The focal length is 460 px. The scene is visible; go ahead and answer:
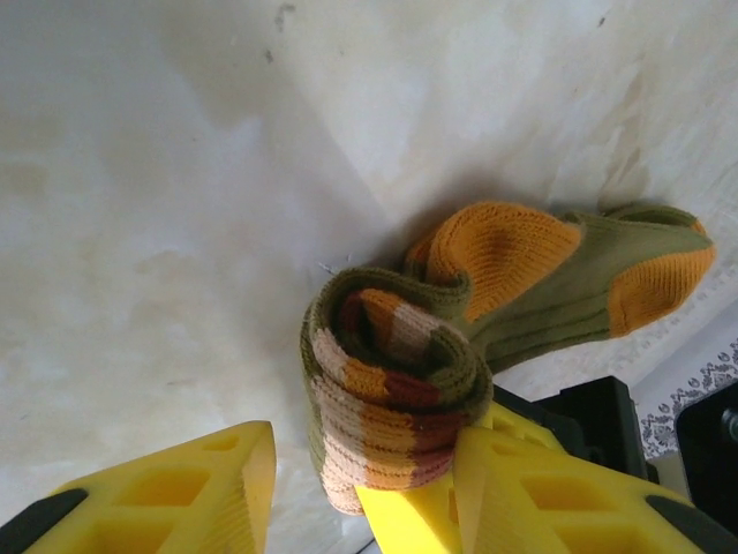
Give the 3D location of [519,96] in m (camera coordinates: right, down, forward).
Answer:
(0.037, -0.043, 0.105)

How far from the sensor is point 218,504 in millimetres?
62

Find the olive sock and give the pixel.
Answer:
(554, 277)

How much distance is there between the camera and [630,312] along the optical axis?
196 millimetres

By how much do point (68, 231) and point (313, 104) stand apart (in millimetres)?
43

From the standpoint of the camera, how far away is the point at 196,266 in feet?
0.28

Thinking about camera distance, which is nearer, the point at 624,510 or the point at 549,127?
the point at 624,510

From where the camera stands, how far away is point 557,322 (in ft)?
0.61

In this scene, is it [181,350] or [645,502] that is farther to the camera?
[181,350]

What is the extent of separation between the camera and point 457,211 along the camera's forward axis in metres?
0.12

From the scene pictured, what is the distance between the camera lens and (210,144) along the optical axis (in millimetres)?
72

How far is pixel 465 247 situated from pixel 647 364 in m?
0.62

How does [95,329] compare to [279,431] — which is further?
[279,431]

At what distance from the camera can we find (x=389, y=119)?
0.09 meters

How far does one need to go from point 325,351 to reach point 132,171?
4.6 cm

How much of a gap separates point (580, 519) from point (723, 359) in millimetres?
815

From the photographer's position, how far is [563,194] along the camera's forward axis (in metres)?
0.15

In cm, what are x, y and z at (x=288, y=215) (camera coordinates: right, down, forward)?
(-1.4, -1.3, 9.0)
